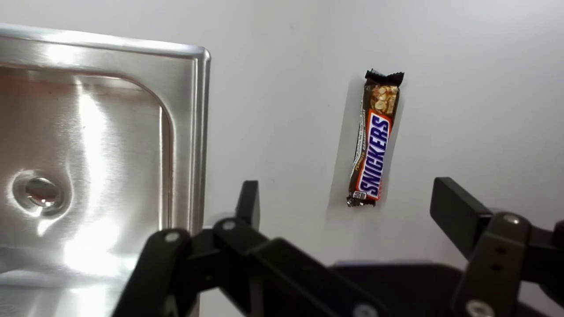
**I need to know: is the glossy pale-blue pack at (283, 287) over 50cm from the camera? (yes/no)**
No glossy pale-blue pack in view, so I can't say.

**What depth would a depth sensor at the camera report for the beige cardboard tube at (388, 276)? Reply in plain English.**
I can't answer that: there isn't a beige cardboard tube in the photo.

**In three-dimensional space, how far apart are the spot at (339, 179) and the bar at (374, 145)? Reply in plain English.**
The segment joining the spot at (339, 179) and the bar at (374, 145) has a length of 5.7cm.

